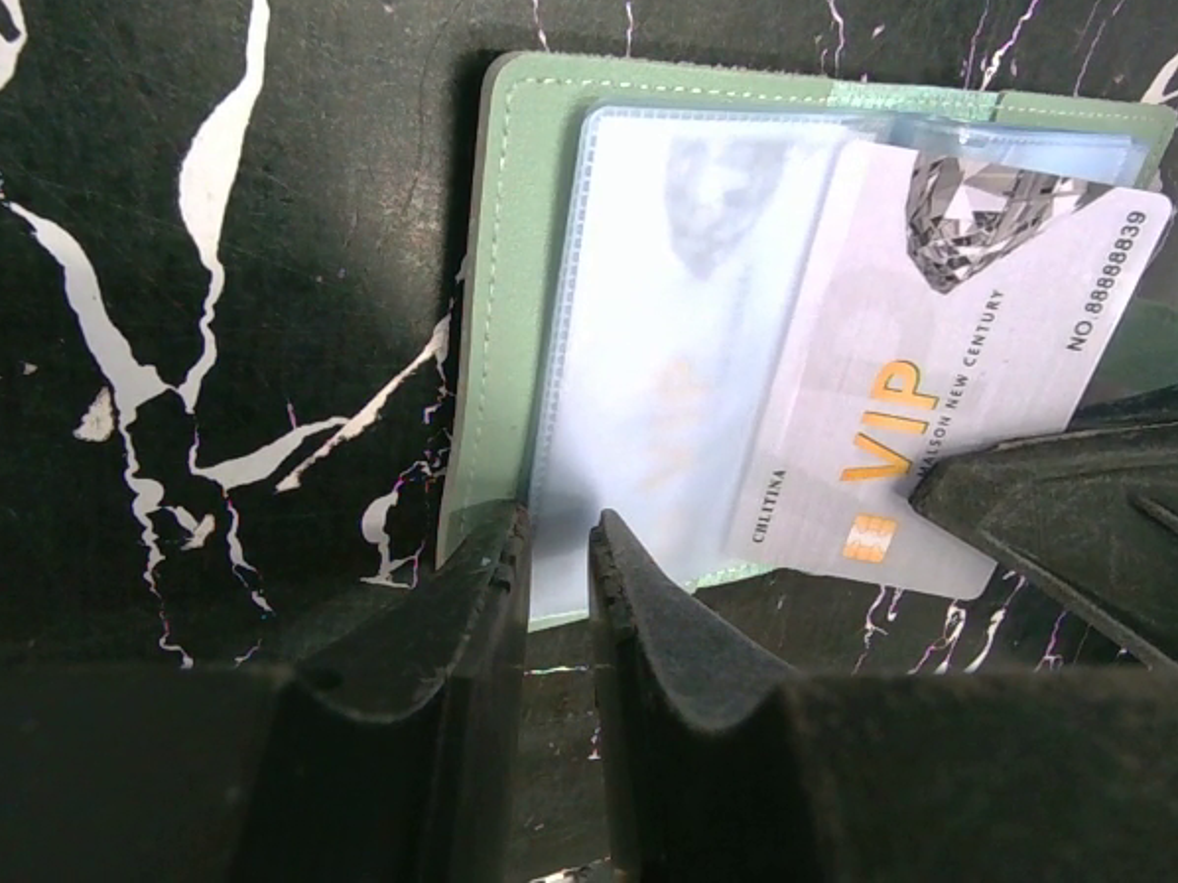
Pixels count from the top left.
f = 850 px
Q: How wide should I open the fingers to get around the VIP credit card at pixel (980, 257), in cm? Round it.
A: 5cm
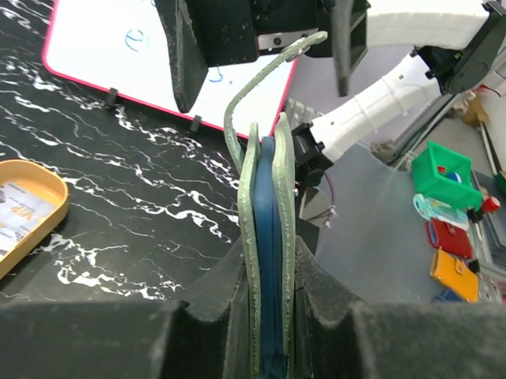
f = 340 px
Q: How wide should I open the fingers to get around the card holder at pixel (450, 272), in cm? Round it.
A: 11cm
